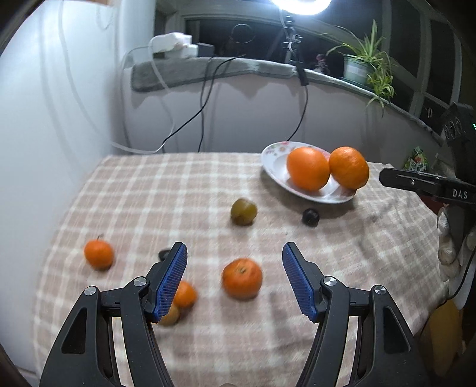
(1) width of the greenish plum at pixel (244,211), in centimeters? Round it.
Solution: About 3 centimeters, judging by the image.
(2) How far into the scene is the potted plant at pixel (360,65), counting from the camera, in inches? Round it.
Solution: It's about 15 inches away.
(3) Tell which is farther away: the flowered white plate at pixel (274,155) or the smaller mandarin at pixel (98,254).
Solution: That would be the flowered white plate.
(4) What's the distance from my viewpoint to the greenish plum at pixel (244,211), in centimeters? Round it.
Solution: The camera is 22 centimeters from the greenish plum at pixel (244,211).
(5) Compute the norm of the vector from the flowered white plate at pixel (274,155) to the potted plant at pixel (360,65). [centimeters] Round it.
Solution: Straight line: 52 centimeters.
